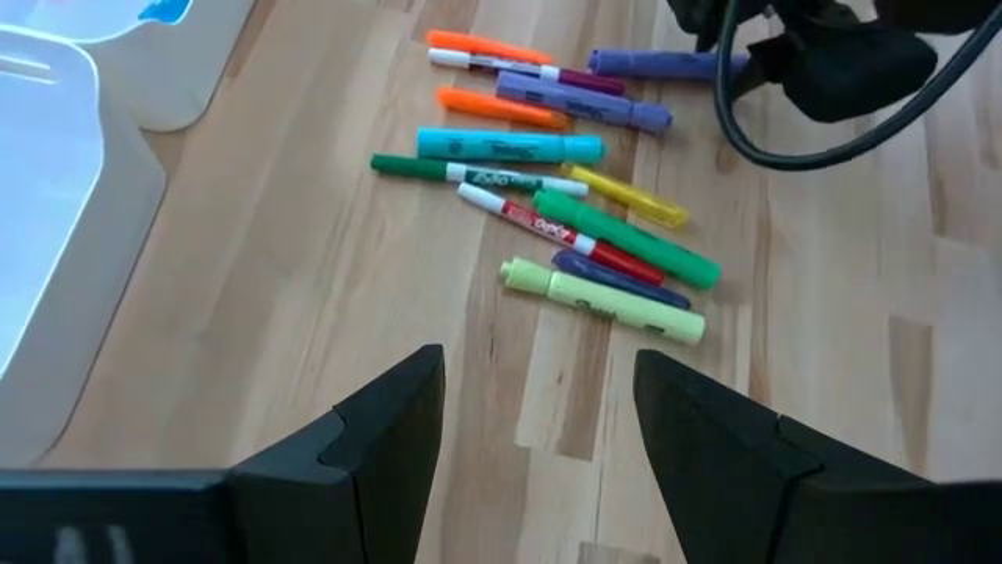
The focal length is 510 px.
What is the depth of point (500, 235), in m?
0.32
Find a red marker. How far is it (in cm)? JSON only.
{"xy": [600, 251], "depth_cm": 30.9}
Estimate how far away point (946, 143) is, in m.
0.38
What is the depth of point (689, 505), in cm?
8.4
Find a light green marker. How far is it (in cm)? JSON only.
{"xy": [620, 306], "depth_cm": 29.6}
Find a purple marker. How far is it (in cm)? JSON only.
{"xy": [589, 104], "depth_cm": 34.1}
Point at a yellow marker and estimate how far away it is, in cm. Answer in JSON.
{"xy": [666, 212], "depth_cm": 32.5}
